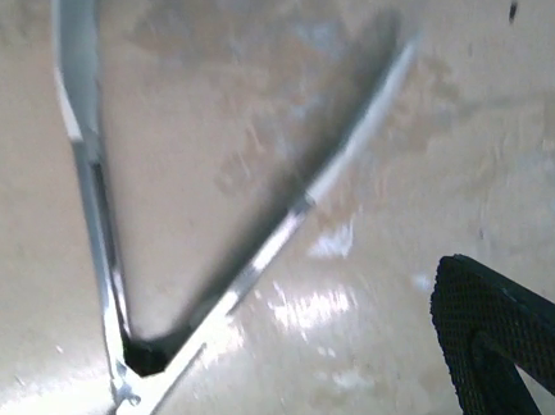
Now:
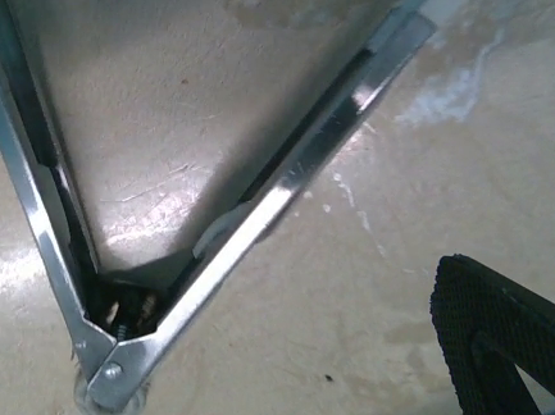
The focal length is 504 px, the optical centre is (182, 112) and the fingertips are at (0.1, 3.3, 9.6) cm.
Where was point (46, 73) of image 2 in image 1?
[116, 214]
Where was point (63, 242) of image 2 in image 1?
[118, 311]
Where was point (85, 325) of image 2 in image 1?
[122, 367]
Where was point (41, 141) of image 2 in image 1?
[111, 248]
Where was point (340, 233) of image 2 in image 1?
[278, 323]
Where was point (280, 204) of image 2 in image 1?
[238, 292]
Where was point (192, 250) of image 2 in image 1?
[188, 324]
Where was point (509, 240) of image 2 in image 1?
[381, 333]
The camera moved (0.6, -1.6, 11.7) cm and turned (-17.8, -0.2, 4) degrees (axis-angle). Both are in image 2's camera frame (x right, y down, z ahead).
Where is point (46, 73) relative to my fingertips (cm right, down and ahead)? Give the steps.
Match in image 1: (116, 214)
Lens distortion: small
Corrected for the turn = (116, 214) rotated by (17.8, 0.2, -4) degrees = (120, 60)
Disparity in x = 120 - 46 = 74 px
Pixels from centre = 120 - 182 = -62 px
Depth = (focal length × move right - pixels from centre × move ahead) / disparity = (504 × 0.6 - (-62) × 11.7) / 74 = (302.4 - (-725.4)) / 74 = 1027.8 / 74 = 13.9 cm
Right of the camera = (x - centre x) × depth / focal length = (46 - 182) × 13.9 / 504 = -3.8 cm
Down from the camera = (y - centre y) × depth / focal length = (73 - 112) × 13.9 / 504 = -1.1 cm
Offset = (right, down, depth) - fingertips = (-3.8, -1.1, 13.9) - (0.1, 3.3, 9.6) = (-3.9, -4.4, 4.3) cm
If I closed now, would that point be between the fingertips? no
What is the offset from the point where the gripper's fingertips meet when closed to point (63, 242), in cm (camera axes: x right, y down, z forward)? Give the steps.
Match in image 1: (118, 311)
Lens distortion: small
Corrected for the turn = (118, 311) rotated by (17.8, 0.2, -4) degrees = (132, 149)
Disparity in y = 149 - 242 = -93 px
Pixels from centre = 149 - 112 = 37 px
Depth = (focal length × move down - pixels from centre × move ahead) / disparity = (504 × (-1.6) - 37 × 11.7) / (-93) = (-806.4 - 432.9) / (-93) = -1239.3 / (-93) = 13.3 cm
Right of the camera = (x - centre x) × depth / focal length = (63 - 182) × 13.3 / 504 = -3.1 cm
Down from the camera = (y - centre y) × depth / focal length = (242 - 112) × 13.3 / 504 = 3.4 cm
Offset = (right, down, depth) - fingertips = (-3.1, 3.4, 13.3) - (0.1, 3.3, 9.6) = (-3.2, 0.1, 3.7) cm
If I closed now, would that point be between the fingertips? no
